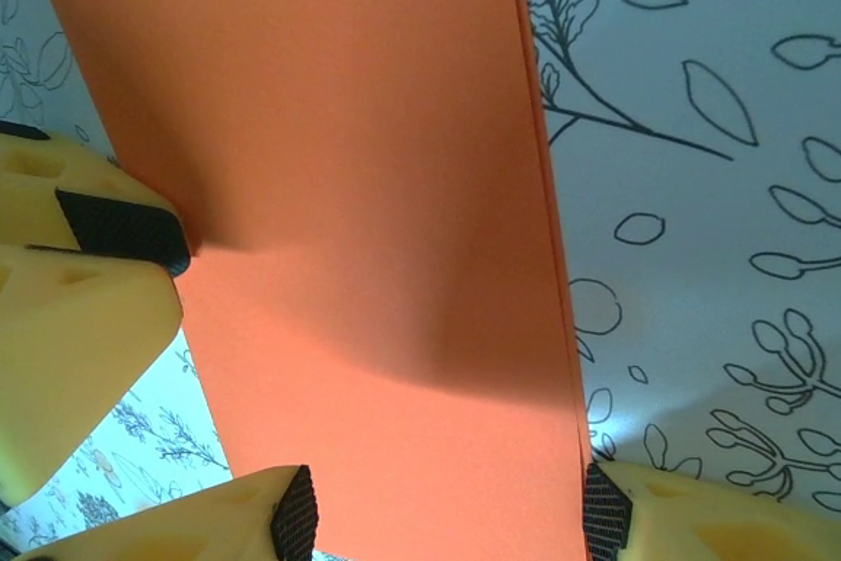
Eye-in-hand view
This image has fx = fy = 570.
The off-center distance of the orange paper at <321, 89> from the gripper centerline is 2.0 centimeters to the left.
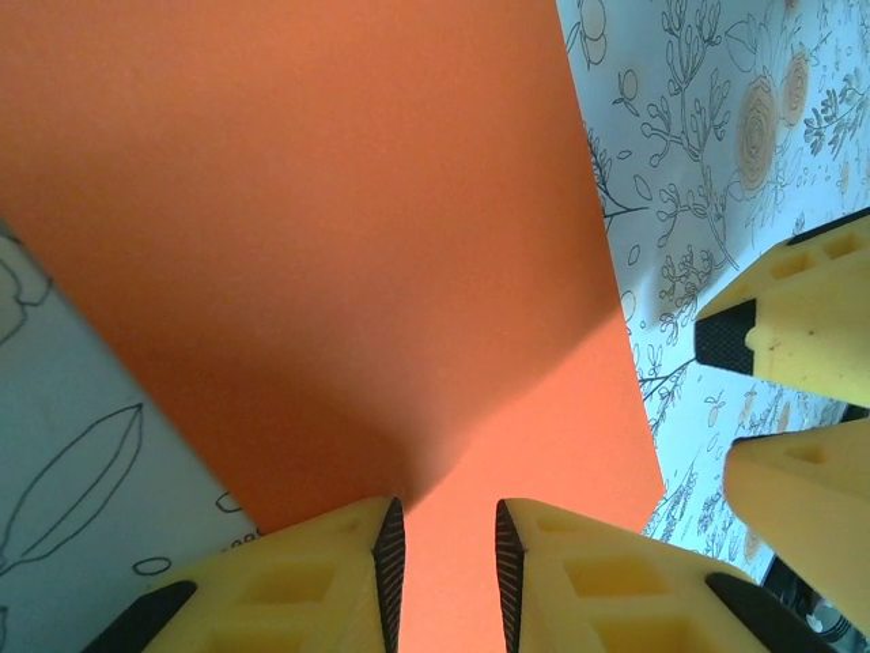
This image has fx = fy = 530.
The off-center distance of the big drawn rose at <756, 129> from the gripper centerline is 10.9 centimeters to the right.
